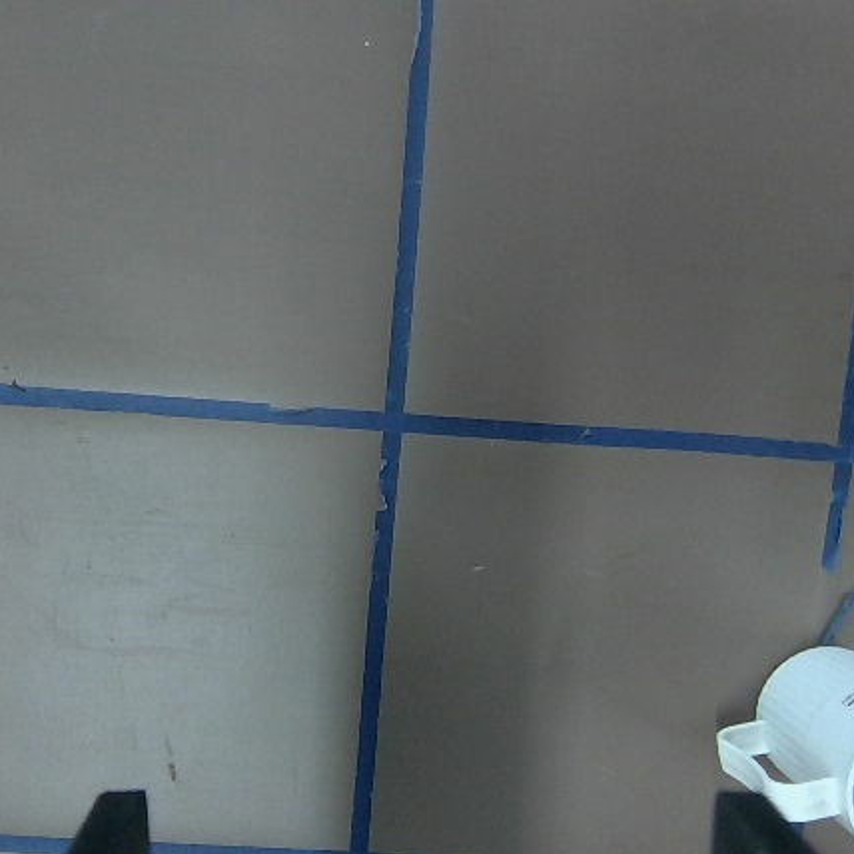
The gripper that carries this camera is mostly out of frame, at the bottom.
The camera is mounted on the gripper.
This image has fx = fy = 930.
Please estimate the fingertips' distance from the cup. Report lengths in cm.
35.5
